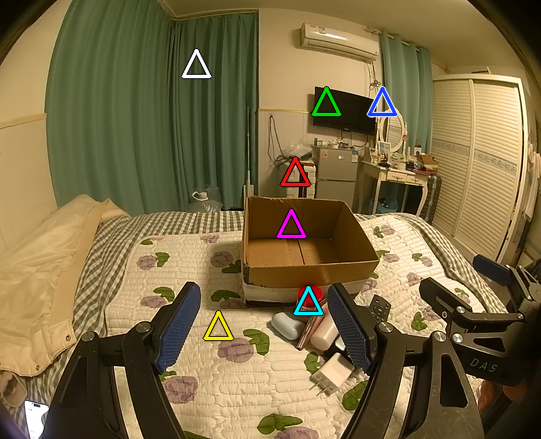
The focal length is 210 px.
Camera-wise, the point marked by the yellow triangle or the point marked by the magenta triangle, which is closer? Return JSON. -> {"estimate": "point marked by the yellow triangle"}
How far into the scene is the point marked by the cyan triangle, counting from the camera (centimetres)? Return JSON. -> {"estimate_cm": 26.7}
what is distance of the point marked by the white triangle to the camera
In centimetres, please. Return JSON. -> {"estimate_cm": 138.4}
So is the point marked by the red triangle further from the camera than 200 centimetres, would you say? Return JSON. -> {"estimate": false}
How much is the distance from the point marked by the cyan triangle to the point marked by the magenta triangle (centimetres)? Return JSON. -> {"estimate_cm": 20.5}
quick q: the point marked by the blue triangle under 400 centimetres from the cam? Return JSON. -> {"estimate": true}
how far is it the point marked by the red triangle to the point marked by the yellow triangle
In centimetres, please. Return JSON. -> {"estimate_cm": 157.7}
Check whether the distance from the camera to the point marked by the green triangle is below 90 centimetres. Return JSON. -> {"estimate": false}
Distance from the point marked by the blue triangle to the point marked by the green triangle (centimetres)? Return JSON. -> {"estimate_cm": 63.6}
